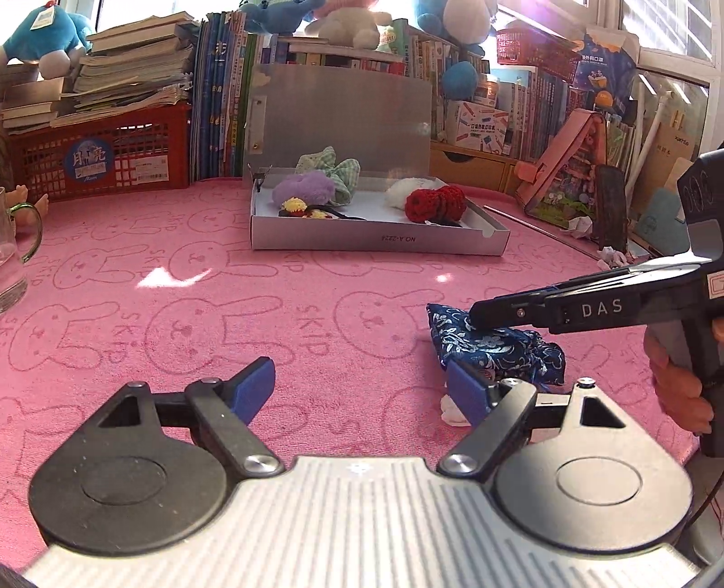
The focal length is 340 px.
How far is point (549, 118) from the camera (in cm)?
64.6
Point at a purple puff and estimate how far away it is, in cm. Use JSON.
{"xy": [312, 187], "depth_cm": 40.1}
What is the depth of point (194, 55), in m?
0.39
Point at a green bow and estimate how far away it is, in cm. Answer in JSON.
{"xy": [345, 174], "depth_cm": 45.7}
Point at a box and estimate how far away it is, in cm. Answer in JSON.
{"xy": [478, 127], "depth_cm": 59.4}
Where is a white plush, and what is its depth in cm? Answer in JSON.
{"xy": [348, 27], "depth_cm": 49.0}
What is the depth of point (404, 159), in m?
0.55
